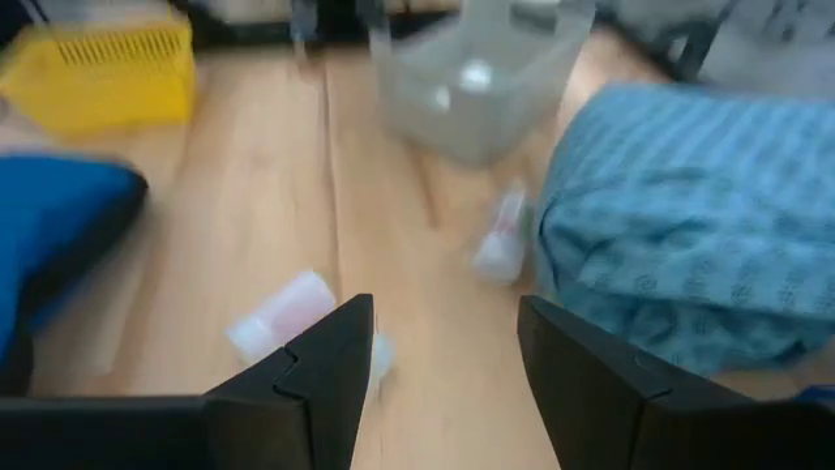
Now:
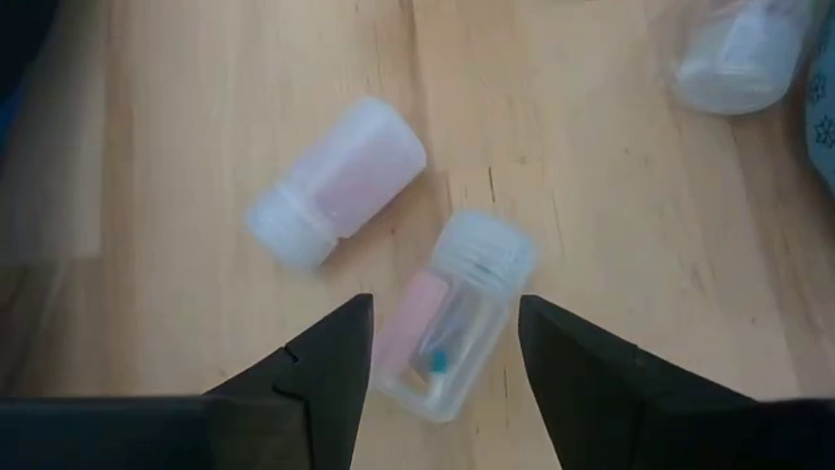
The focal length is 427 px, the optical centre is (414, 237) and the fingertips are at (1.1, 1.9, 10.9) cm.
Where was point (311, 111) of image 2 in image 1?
[272, 285]
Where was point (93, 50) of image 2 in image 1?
[140, 251]
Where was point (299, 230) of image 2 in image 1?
[259, 338]
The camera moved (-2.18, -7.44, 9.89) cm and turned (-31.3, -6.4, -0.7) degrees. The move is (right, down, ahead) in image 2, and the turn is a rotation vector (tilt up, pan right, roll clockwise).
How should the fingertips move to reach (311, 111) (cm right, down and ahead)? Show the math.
Match in image 1: (272, 285)
Lens distortion: small
Without the rotation = (272, 285) rotated by (31.3, 6.4, 0.7) degrees = (315, 39)
Disparity in y = 39 − 111 = -72 px
Pixels from centre = 39 − 237 = -198 px
Depth = (focal length × move down − pixels from centre × move ahead) / disparity = (427 × (-7.44) − (-198) × 9.89) / (-72) = (-3176.88 − (-1958.22)) / (-72) = -1218.66 / (-72) = 16.9 cm
Right of the camera = (x − centre x) × depth / focal length = (311 − 414) × 16.9 / 427 = -4.1 cm
Down from the camera = (y − centre y) × depth / focal length = (111 − 237) × 16.9 / 427 = -5.0 cm
Offset = (right, down, depth) − fingertips = (-4.1, -5.0, 16.9) − (1.1, 1.9, 10.9) = (-5.2, -6.9, 6.0) cm
Is that point where the fingertips would close? no
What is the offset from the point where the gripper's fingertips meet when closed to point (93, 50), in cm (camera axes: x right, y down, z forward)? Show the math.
Match in image 1: (140, 251)
Lens distortion: small
Without the rotation = (140, 251) rotated by (31.3, 6.4, 0.7) degrees = (172, 0)
Disparity in x = 172 − 93 = 79 px
Pixels from centre = 172 − 414 = -242 px
Depth = (focal length × move right − pixels from centre × move ahead) / disparity = (427 × (-2.18) − (-242) × 9.89) / 79 = (-930.86 − (-2393.38)) / 79 = 1462.52 / 79 = 18.5 cm
Right of the camera ≈ -14.1 cm
Down from the camera ≈ -8.2 cm
Offset = (right, down, depth) − fingertips = (-14.1, -8.2, 18.5) − (1.1, 1.9, 10.9) = (-15.2, -10.1, 7.6) cm
Is that point where the fingertips would close? no
